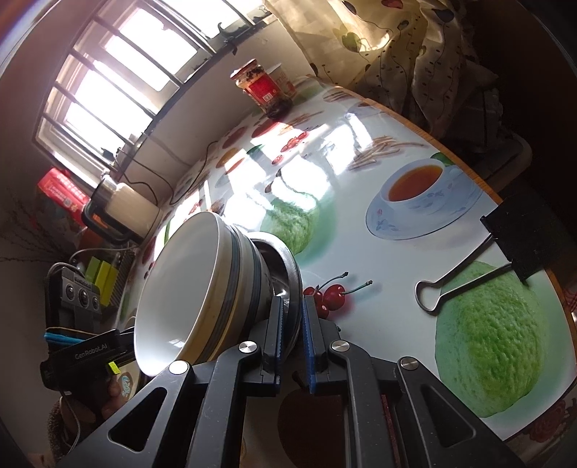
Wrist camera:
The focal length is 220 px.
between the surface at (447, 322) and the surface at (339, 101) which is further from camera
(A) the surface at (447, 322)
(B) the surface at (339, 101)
(B)
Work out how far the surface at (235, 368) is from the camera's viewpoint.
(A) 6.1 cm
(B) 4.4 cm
(A)
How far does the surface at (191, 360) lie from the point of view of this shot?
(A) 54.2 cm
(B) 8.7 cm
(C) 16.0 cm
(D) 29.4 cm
(B)
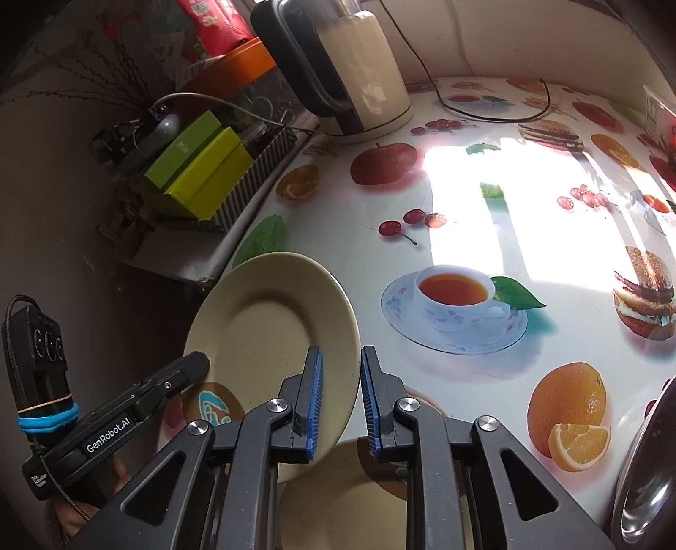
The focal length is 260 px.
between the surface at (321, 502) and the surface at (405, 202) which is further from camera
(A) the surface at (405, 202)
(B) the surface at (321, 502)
(A)
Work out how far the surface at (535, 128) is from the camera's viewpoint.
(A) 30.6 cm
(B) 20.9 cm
(B)
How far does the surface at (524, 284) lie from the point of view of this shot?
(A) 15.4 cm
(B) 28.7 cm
(A)
